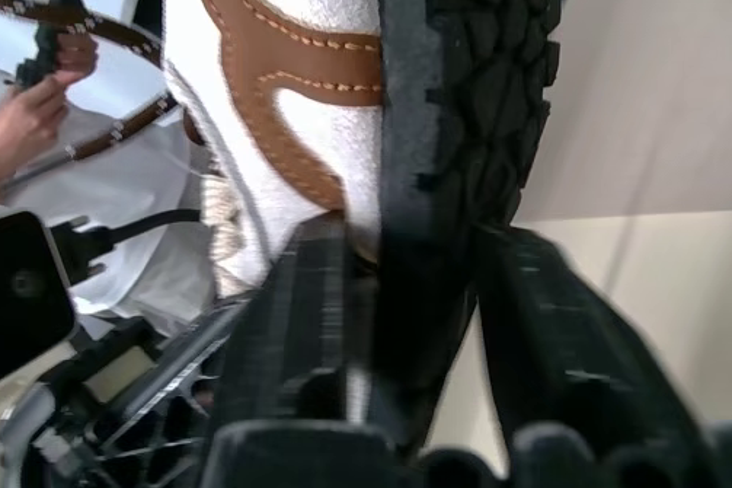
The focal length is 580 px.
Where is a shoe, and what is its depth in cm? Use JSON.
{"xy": [363, 13], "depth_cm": 9.4}
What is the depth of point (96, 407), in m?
0.128
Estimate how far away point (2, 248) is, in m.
0.153
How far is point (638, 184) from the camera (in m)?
0.333
